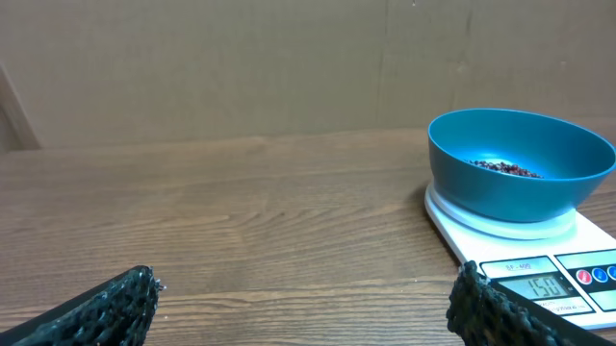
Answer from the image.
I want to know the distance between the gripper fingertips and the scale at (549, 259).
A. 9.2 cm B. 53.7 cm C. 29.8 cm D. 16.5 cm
C.
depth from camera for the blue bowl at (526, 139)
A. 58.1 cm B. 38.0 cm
B.
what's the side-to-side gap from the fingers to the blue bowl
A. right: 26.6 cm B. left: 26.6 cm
A.
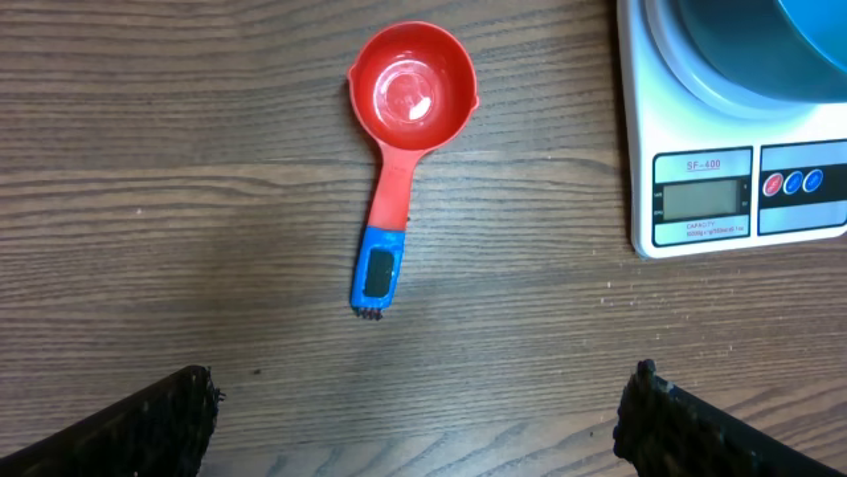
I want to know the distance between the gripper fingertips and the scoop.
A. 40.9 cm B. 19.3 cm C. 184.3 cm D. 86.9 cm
B.
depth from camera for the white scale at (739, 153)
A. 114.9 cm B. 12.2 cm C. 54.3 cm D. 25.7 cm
D.
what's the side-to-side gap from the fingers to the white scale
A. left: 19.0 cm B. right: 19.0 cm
B.
